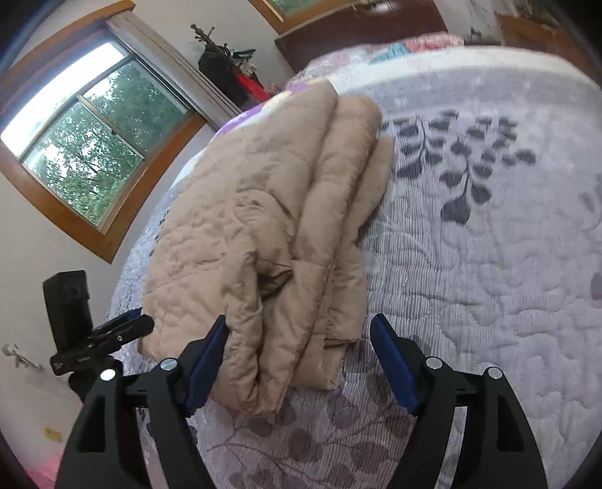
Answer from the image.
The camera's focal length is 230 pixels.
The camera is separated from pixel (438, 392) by 5.6 centimeters.
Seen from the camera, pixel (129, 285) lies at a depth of 49.9 centimeters.
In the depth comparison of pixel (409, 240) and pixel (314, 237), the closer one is pixel (314, 237).
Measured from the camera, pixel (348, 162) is 15.0 centimeters away.
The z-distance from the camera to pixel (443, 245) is 13.7 centimeters.
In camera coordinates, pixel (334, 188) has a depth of 14.4 centimeters.
